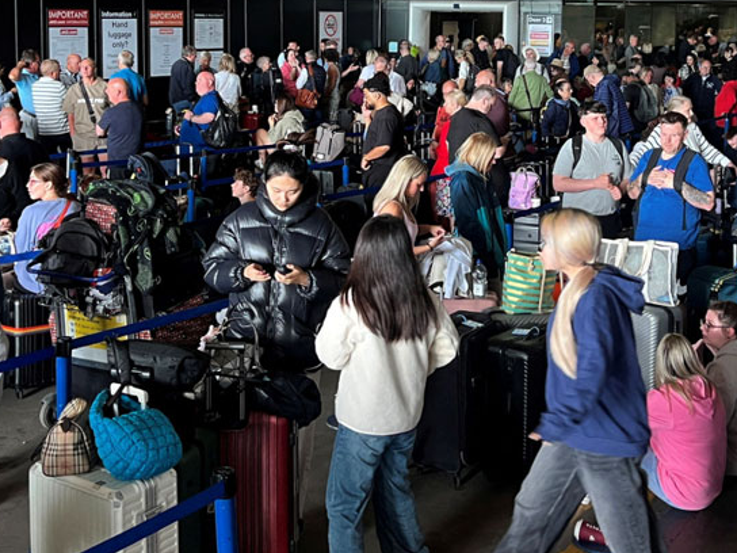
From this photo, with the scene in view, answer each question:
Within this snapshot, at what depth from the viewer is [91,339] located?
6.29m

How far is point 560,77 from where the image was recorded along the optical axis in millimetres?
16644

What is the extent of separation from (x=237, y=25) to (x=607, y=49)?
26.4ft

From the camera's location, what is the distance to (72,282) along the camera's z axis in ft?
24.7

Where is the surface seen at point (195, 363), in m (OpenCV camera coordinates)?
(-0.76, 0.38, 5.49)

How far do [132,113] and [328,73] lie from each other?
9130 millimetres

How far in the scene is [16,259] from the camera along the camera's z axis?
27.3 feet

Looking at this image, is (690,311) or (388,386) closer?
(388,386)

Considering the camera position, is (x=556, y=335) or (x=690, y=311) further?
(x=690, y=311)

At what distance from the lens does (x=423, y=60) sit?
2896 cm

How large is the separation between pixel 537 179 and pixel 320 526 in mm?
5107

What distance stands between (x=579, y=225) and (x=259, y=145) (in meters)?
10.1

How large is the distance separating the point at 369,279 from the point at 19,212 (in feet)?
19.2

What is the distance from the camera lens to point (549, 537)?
532 cm

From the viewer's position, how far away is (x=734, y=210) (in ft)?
32.6

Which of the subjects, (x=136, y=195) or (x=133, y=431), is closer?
(x=133, y=431)

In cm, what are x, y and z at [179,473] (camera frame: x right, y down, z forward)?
(-79, 83, 525)

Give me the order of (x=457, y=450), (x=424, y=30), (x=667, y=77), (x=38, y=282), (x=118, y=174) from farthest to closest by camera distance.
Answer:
1. (x=424, y=30)
2. (x=667, y=77)
3. (x=118, y=174)
4. (x=38, y=282)
5. (x=457, y=450)

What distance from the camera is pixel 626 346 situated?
497 centimetres

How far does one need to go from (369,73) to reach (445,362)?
16056 millimetres

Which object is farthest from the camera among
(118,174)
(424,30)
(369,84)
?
(424,30)

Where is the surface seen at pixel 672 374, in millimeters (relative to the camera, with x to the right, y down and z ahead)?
(1616, 524, 6413)

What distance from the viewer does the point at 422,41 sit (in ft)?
102
